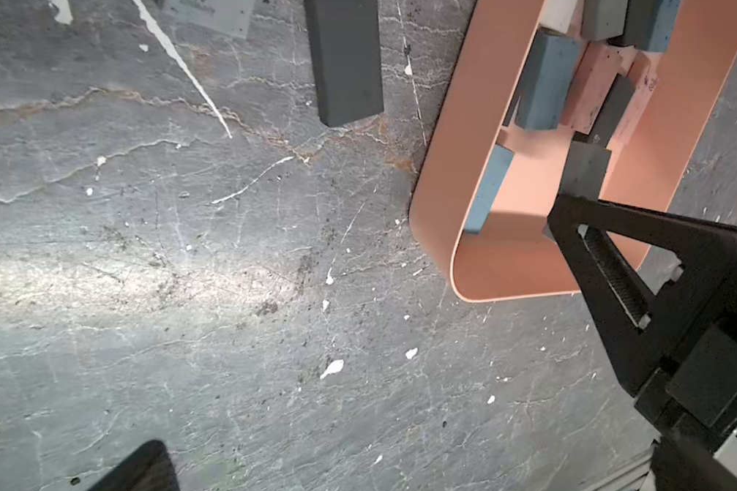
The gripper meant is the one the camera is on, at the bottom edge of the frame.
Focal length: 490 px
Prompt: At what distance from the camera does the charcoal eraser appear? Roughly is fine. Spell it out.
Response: one hundred seventy-six millimetres

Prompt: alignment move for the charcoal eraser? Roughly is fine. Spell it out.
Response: left: twenty-six millimetres / up: fifty millimetres

